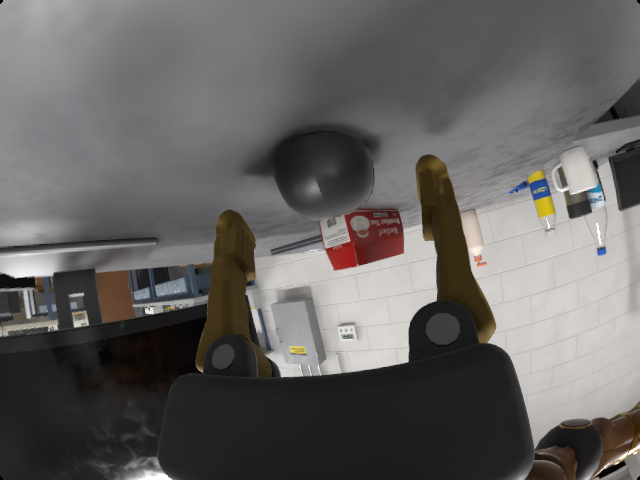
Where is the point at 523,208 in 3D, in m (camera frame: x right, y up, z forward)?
(1.277, 0.198, 1.112)

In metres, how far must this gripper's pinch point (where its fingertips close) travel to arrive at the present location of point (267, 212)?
0.138

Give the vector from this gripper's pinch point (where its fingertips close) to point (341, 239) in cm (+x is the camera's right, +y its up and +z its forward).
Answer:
(2.6, -2.1, 20.0)

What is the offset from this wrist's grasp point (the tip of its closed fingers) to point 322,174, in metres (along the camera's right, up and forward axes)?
(-0.003, 0.010, -0.021)

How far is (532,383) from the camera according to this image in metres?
0.999

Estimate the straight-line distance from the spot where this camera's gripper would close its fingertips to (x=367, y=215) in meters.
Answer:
0.225

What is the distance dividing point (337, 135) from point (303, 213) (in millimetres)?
51

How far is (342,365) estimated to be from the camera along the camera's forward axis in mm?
1766

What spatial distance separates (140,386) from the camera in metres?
0.197

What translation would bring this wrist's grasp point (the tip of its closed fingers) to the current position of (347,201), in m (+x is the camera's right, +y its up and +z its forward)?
(0.011, -0.001, -0.003)

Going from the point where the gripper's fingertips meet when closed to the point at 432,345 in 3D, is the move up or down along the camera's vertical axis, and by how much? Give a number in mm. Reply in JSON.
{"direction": "down", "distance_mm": 48}

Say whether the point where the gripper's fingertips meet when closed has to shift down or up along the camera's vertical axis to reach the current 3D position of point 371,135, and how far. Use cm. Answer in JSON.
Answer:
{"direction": "up", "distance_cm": 4.0}

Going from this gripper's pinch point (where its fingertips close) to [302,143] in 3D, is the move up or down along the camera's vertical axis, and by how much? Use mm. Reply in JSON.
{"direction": "up", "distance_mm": 25}

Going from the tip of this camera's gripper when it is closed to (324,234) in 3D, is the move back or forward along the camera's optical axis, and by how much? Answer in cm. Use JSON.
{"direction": "forward", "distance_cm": 22.8}

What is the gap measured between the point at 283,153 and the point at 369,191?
5.9 cm

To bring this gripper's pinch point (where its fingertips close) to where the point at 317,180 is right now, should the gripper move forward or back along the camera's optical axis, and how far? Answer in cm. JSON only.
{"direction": "back", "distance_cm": 2.0}

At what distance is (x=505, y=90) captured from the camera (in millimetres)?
86

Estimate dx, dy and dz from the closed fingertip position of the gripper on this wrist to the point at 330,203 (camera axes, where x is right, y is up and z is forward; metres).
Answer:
(0.001, -0.003, -0.006)

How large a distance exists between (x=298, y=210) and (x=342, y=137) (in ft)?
0.163

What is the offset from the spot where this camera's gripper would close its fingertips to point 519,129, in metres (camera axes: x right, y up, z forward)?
(0.161, 0.070, 0.001)
